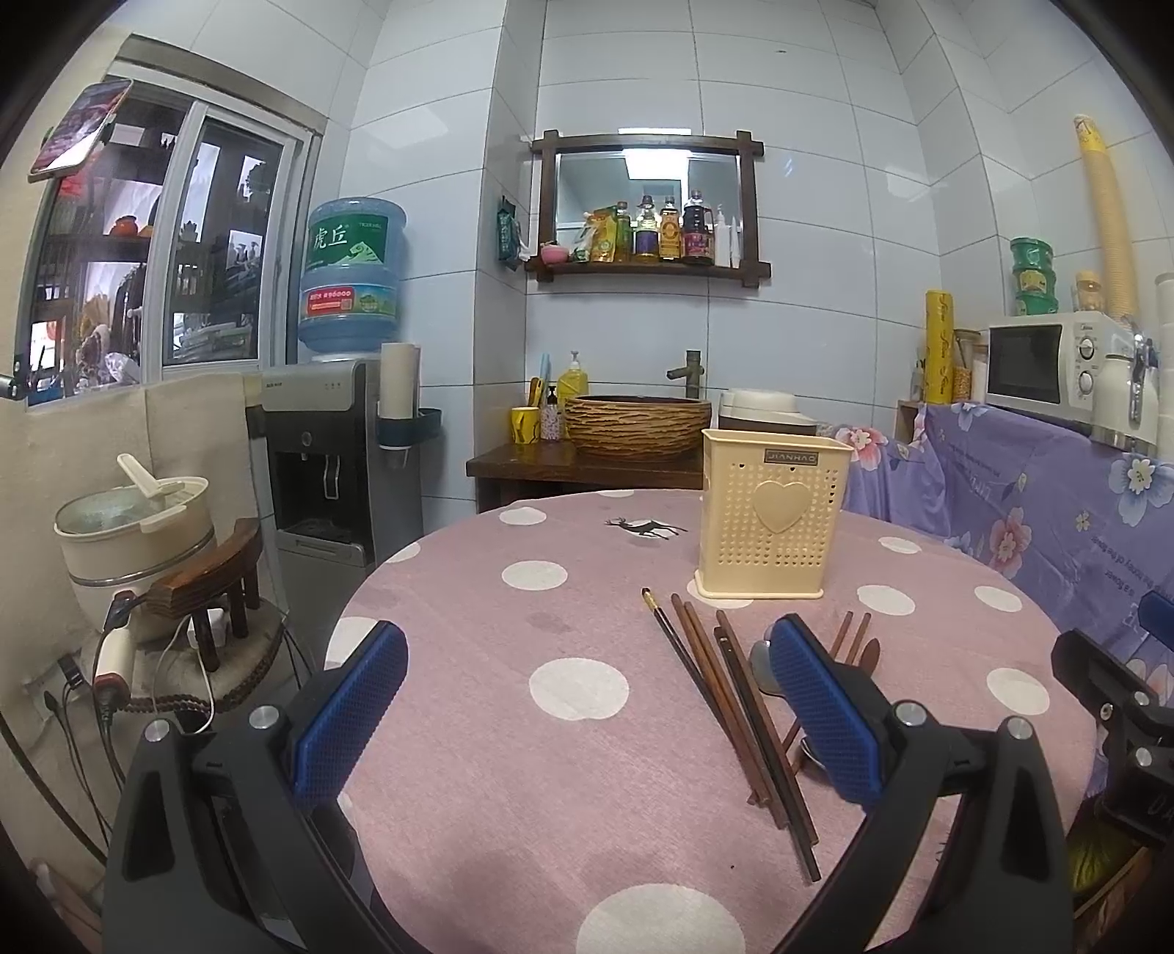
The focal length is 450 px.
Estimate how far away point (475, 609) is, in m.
0.390
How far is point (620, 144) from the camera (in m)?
1.156
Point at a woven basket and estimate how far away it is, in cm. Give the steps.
Location: (609, 425)
Endpoints: (566, 427), (704, 427)
Apparent span = 704 - 566 = 138 px
True span ≈ 33.9 cm
Depth = focal length * true span / apparent span = 450 * 33.9 / 138 = 110.5 cm
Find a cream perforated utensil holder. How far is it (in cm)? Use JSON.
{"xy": [772, 498], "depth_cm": 38.4}
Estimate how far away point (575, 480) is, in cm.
102.3
